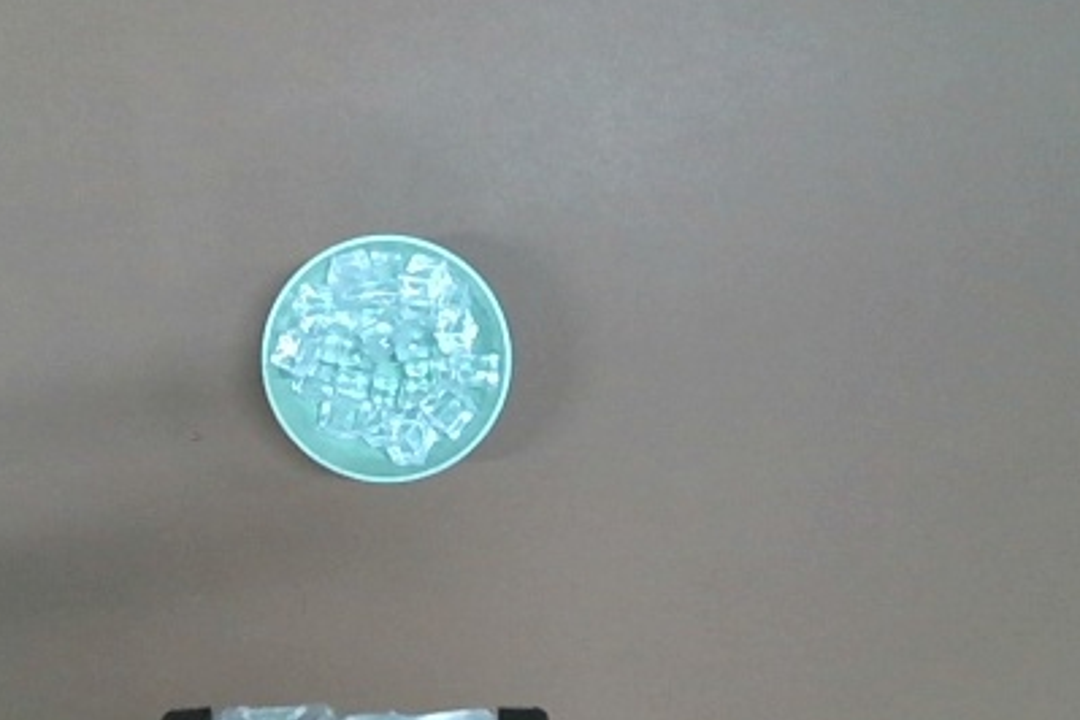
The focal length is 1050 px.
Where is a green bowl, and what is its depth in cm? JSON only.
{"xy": [353, 458], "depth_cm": 57.7}
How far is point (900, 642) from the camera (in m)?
0.64
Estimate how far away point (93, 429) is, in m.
0.62
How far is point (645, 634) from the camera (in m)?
0.64
